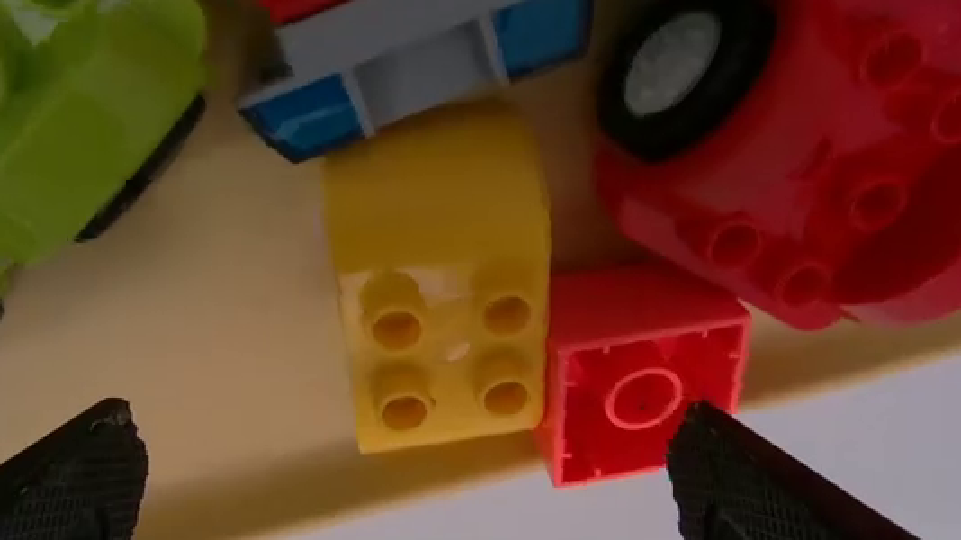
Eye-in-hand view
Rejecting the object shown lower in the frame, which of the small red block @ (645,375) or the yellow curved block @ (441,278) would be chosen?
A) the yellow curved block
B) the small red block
A

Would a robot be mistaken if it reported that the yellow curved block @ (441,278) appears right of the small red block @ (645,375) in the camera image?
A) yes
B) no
A

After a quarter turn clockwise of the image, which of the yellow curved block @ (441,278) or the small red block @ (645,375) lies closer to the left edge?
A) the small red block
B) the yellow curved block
A

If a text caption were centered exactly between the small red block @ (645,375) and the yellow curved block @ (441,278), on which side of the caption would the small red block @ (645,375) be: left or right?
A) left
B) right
B

